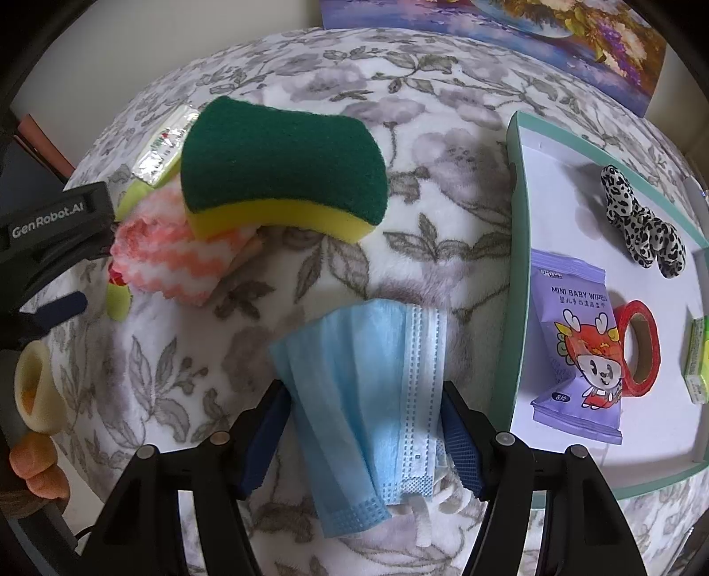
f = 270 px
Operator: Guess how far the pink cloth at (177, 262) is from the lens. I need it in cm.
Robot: That's 10.7 cm.
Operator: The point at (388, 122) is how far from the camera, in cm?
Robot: About 16.7 cm.
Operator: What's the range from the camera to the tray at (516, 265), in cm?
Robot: Close to 11.7 cm.
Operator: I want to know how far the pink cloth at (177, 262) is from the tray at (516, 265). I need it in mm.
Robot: Around 164 mm, point to point.
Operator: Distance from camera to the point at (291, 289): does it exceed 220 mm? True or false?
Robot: false
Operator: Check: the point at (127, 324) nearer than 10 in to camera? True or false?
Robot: true
